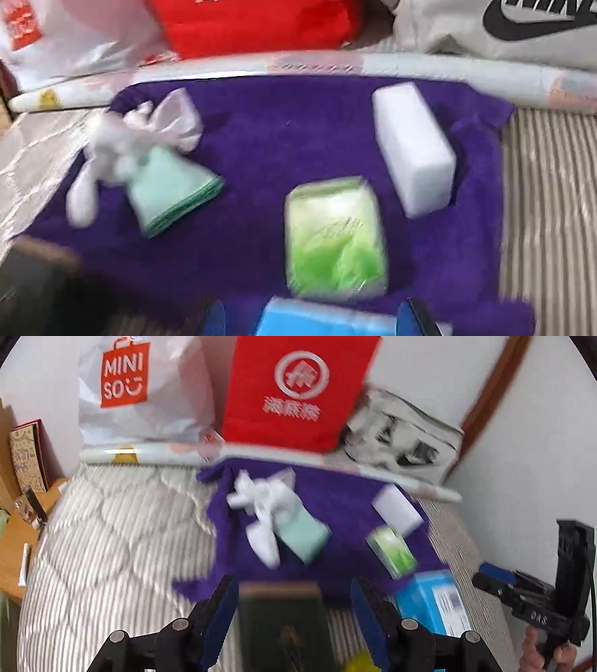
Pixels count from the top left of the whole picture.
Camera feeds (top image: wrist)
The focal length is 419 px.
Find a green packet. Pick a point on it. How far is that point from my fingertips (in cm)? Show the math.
Where the fingertips would meet: at (315, 314), depth ≈ 12.9 cm
Green packet: at (336, 246), depth ≈ 24.5 cm
Ahead = object depth − fingertip depth = 24.5 − 12.9 = 11.6 cm
Right of the fingertips ≈ 1.3 cm
Down from the fingertips ≈ -0.9 cm
Distance = √(ahead² + right² + down²) = √(11.6² + 1.3² + (-0.9)²) = 11.7 cm
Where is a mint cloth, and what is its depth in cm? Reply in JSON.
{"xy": [170, 189], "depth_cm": 30.9}
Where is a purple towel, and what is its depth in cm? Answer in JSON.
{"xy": [262, 172], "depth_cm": 32.8}
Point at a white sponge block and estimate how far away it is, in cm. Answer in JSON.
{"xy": [414, 148], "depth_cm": 24.8}
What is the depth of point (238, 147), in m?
0.35
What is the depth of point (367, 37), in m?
0.43
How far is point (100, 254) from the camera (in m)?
0.29
